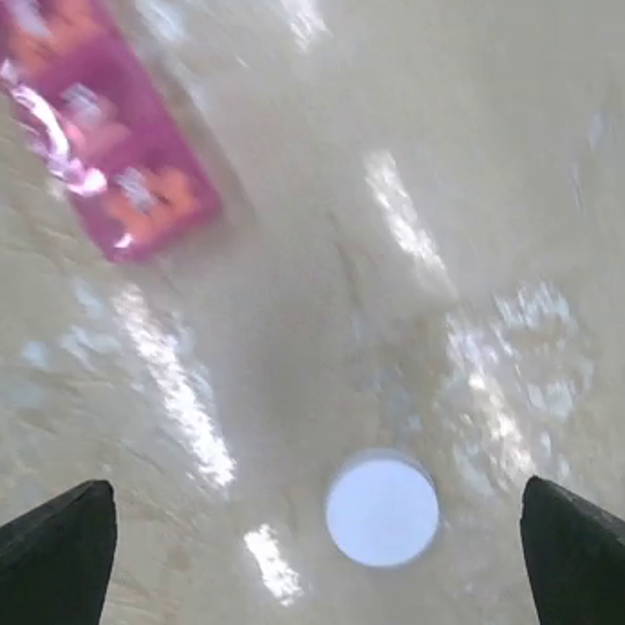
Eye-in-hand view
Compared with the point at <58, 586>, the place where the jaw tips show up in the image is higher.
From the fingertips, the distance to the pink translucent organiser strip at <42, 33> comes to 16.3 centimeters.
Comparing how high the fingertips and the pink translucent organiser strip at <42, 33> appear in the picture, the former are lower.
